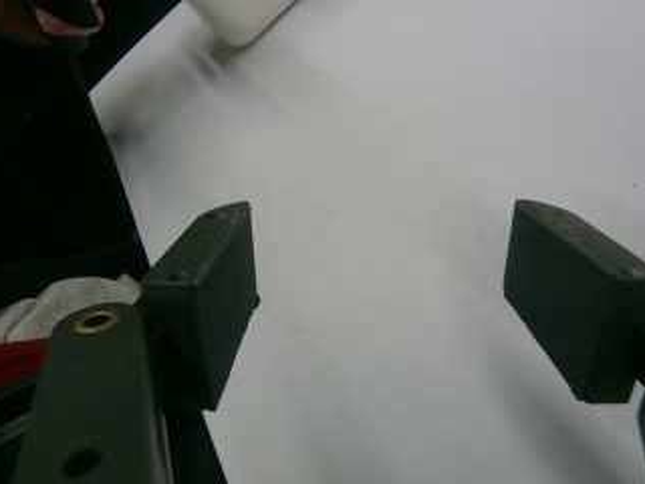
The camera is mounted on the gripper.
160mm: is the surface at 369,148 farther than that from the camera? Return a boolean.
True
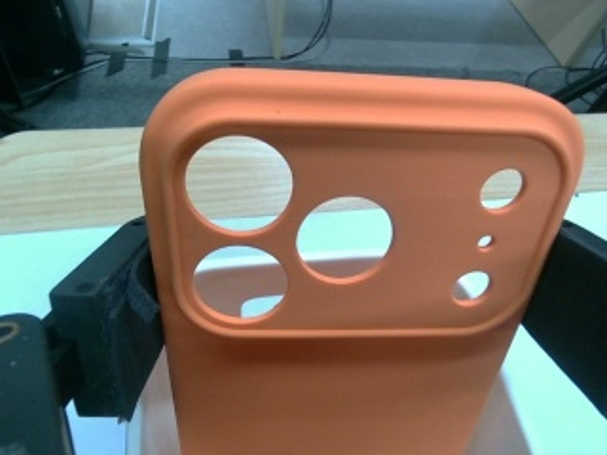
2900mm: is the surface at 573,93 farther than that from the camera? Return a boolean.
False
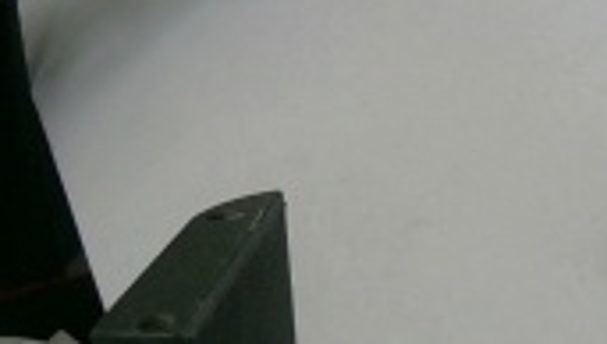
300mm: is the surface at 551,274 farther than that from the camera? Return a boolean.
False
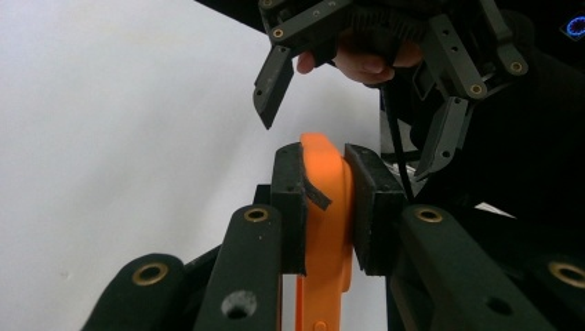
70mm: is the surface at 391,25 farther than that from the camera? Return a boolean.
True
